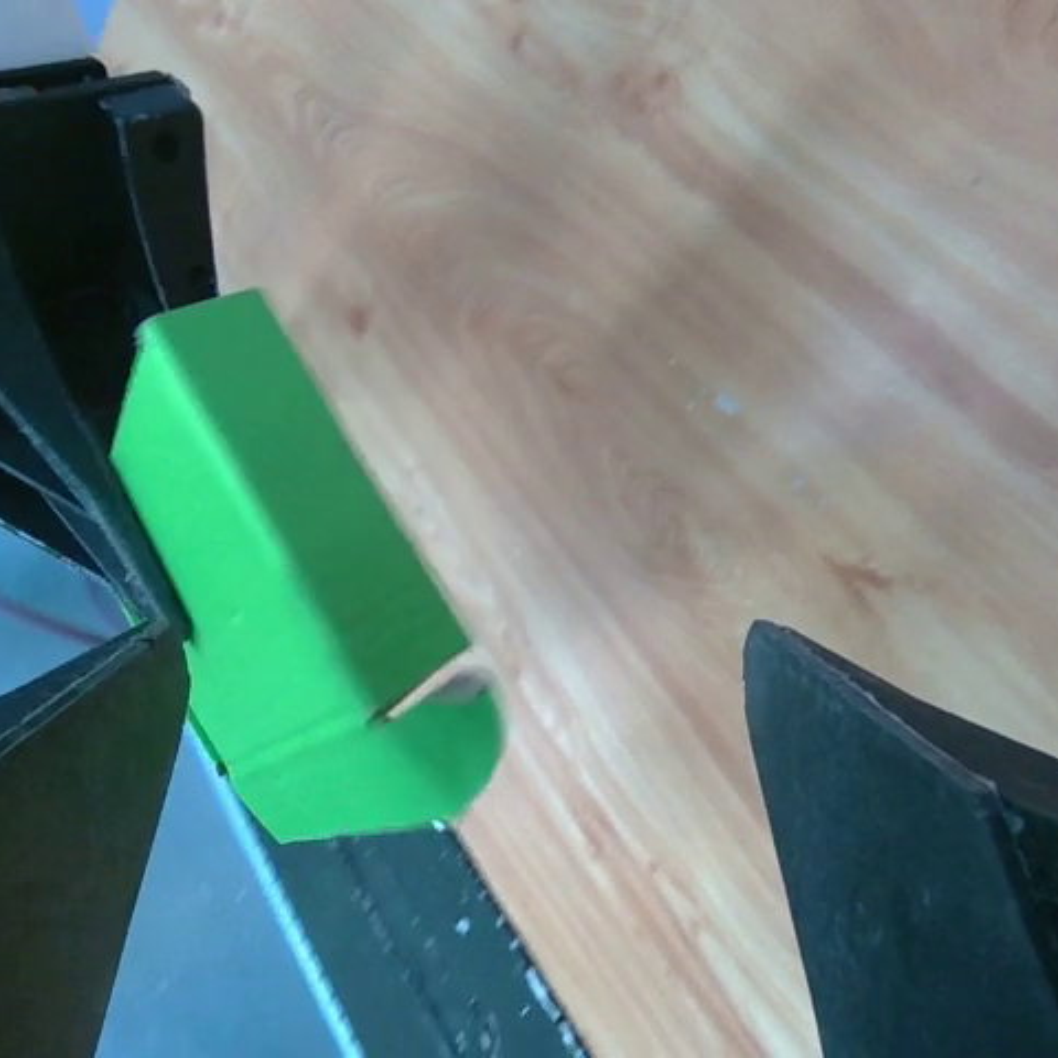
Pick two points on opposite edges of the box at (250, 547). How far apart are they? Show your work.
Physical size ≈ 10.1 cm
Edges: (137, 356), (417, 828)
Size in the image = √((417 - 137)² + (828 - 356)²) = 549 px
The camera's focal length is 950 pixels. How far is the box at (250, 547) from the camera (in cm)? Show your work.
Depth = focal length × physical size / size in the image = 950 × 10.1 / 549 = 17.5 cm
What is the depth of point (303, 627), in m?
0.166
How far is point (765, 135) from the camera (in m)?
0.321
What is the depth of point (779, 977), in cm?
31.6
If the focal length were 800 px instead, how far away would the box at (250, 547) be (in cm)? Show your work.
Depth = focal length × physical size / size in the image = 800 × 10.1 / 549 = 14.7 cm
